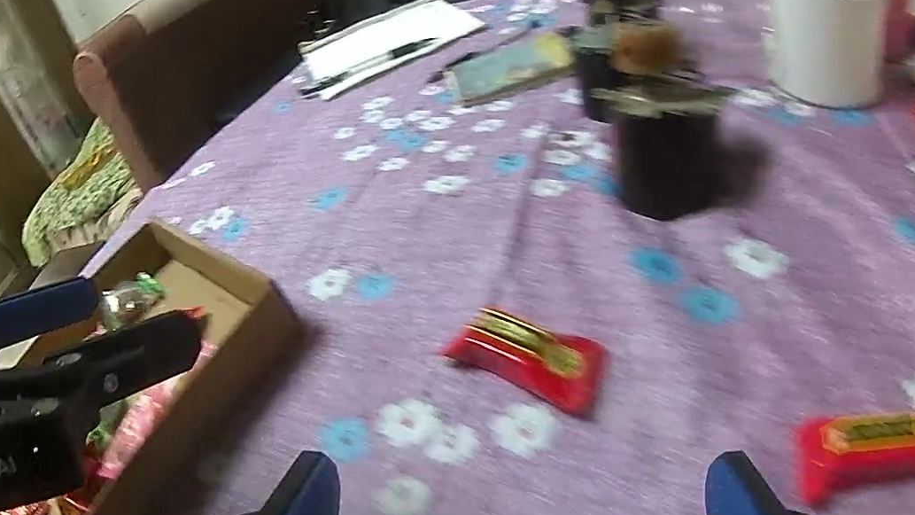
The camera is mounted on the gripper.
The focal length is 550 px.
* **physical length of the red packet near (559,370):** 58 millimetres
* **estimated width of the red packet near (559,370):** 25 millimetres
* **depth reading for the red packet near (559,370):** 213 millimetres
